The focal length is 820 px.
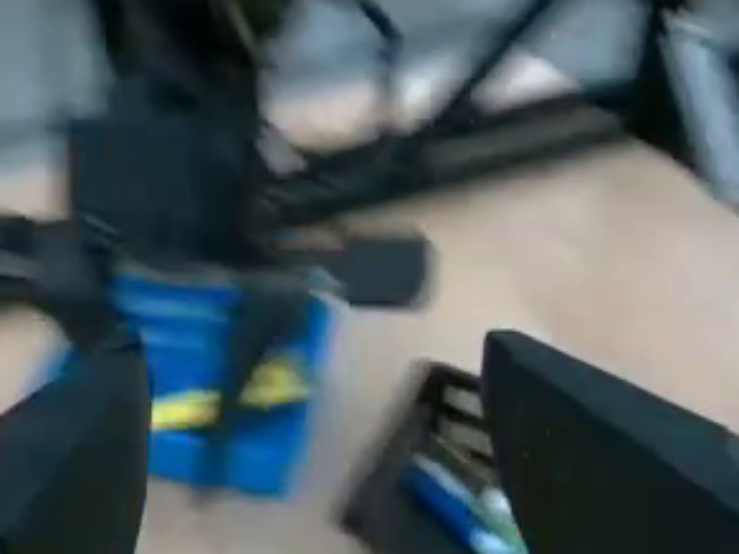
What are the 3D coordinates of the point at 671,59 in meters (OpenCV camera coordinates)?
(0.223, -0.165, 0.647)

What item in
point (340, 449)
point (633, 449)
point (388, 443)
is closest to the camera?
point (633, 449)

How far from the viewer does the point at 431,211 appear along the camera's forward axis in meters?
0.632

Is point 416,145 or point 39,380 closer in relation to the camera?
point 39,380

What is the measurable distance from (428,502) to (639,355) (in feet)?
0.561

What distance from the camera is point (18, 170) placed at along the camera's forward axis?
652 mm

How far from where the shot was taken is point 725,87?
0.638 m

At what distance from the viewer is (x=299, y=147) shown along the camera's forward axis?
0.663m

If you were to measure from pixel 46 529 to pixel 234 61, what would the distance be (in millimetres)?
248

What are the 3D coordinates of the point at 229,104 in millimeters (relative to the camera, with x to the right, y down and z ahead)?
(-50, -61, 285)

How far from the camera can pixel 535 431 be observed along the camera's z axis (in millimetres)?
97

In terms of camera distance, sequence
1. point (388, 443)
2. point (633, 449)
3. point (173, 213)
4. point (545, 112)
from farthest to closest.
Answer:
point (545, 112)
point (388, 443)
point (173, 213)
point (633, 449)

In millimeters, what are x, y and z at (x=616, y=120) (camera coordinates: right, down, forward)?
(195, -128, 691)

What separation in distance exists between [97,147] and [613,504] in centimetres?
23.0

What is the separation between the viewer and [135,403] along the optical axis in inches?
3.56

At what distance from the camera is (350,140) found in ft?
2.214

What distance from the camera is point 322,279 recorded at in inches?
11.45

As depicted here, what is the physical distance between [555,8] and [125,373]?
55.0cm

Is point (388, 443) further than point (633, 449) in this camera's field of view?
Yes

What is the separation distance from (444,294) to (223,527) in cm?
21.7

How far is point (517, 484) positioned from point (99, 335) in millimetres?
223

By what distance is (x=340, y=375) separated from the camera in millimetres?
516
